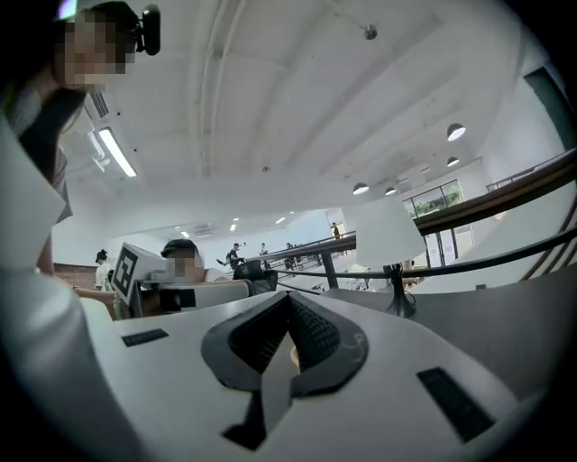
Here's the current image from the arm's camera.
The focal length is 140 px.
Input: Pick the nearer of the surface at (364, 124) and the surface at (224, 171).
(a) the surface at (364, 124) (b) the surface at (224, 171)
Output: (a) the surface at (364, 124)
Input: Range to the surface at (344, 147)?
(a) 5.2 m (b) 3.2 m
Output: (b) 3.2 m
Input: how far away is the surface at (293, 119) from the surface at (171, 170)
(a) 6.5 m (b) 3.0 m (c) 9.7 m (d) 4.4 m
Output: (b) 3.0 m
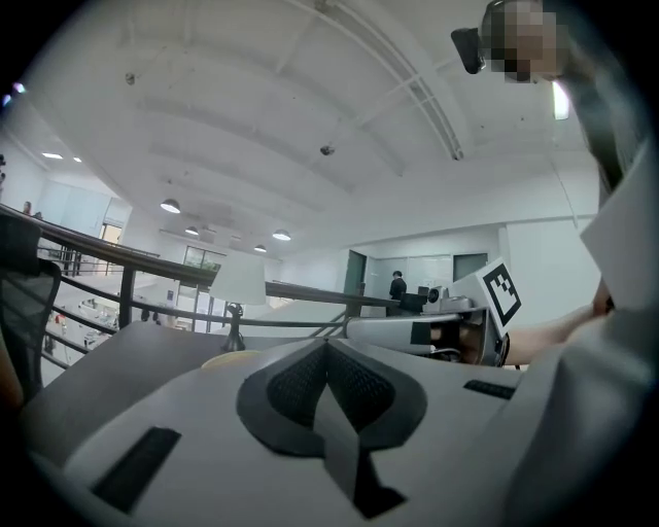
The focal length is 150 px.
Input: Pick the nearer of the surface at (264, 172) and the surface at (287, 136).
(a) the surface at (287, 136) (b) the surface at (264, 172)
Output: (a) the surface at (287, 136)
Input: Range to the surface at (306, 171)?
(a) 4.3 m (b) 2.9 m
Output: (b) 2.9 m
Input: how far away is the surface at (264, 172) from the surface at (314, 146)
(a) 0.8 m (b) 1.4 m
Output: (b) 1.4 m
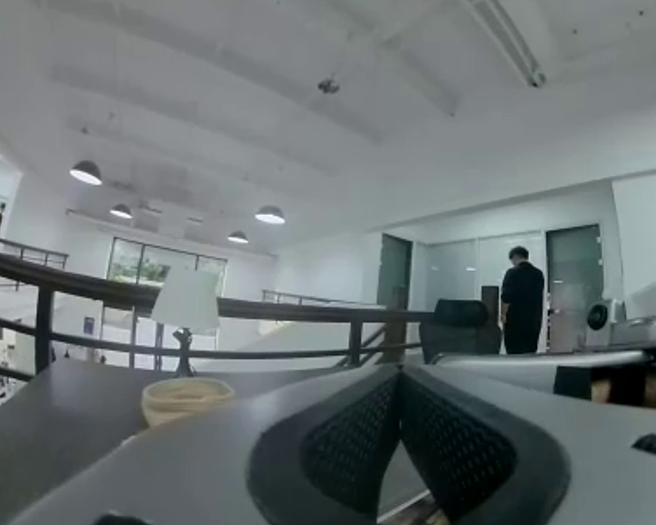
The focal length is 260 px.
Input: Pick the nearer of the surface at (447, 255) and the surface at (198, 220).
(a) the surface at (198, 220) (b) the surface at (447, 255)
Output: (b) the surface at (447, 255)
Input: Range to the surface at (562, 173)?
(a) 6.2 m (b) 3.2 m (c) 0.8 m (d) 1.6 m
Output: (d) 1.6 m
Input: how far away is the surface at (562, 173) from the surface at (447, 255)
(a) 2.6 m (b) 1.3 m
Output: (a) 2.6 m
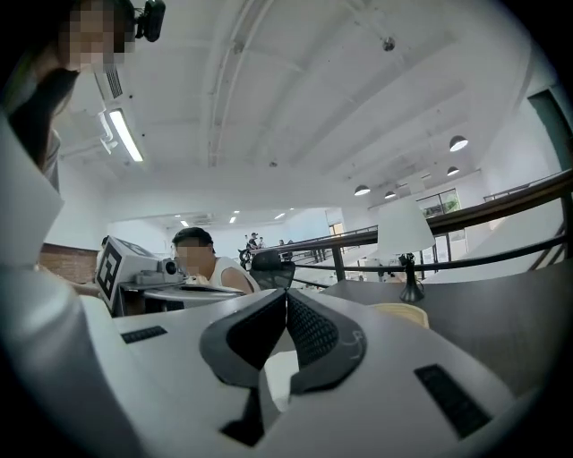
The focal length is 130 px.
Input: Range to the surface at (408, 278)?
(a) 0.8 m (b) 0.4 m
Output: (b) 0.4 m
Input: how far away is the surface at (278, 177) from the surface at (386, 130)
(a) 4.8 m (b) 7.4 m (c) 3.1 m (d) 2.0 m
Output: (c) 3.1 m
